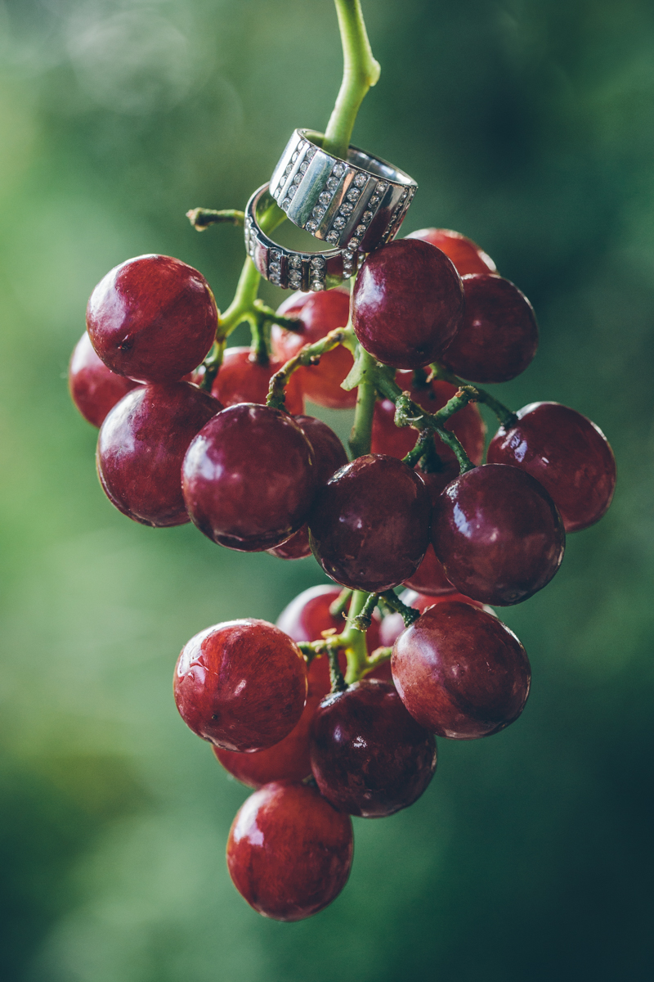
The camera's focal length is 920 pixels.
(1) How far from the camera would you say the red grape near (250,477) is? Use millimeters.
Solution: The red grape near (250,477) sits about 137 millimeters away.
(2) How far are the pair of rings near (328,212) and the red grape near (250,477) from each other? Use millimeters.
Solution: About 44 millimeters apart.
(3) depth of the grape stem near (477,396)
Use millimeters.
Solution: The grape stem near (477,396) sits about 159 millimeters away.
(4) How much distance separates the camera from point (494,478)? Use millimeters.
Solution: About 145 millimeters from the camera.
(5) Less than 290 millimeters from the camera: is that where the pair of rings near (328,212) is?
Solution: Yes.
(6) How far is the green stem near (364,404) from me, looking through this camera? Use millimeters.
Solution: 163 millimeters or so.
